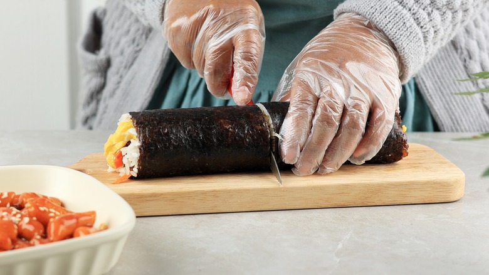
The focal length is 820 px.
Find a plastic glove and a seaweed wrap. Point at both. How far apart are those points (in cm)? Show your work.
Plastic glove: pixel (338, 97), depth ~ 58.3 cm
Seaweed wrap: pixel (209, 142), depth ~ 57.9 cm
Offset across the image ~ 9.7 cm
Depth offset = 58.3 - 57.9 = 0.4 cm
Straight-line distance = sqrt(offset across the image**2 + depth offset**2) = sqrt(9.7**2 + 0.4**2) = 9.7 cm
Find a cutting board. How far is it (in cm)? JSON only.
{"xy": [295, 190], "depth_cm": 55.8}
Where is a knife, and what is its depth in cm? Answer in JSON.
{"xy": [273, 158], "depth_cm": 58.8}
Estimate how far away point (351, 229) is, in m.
0.519
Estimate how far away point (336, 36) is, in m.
0.636
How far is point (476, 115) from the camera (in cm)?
76.6
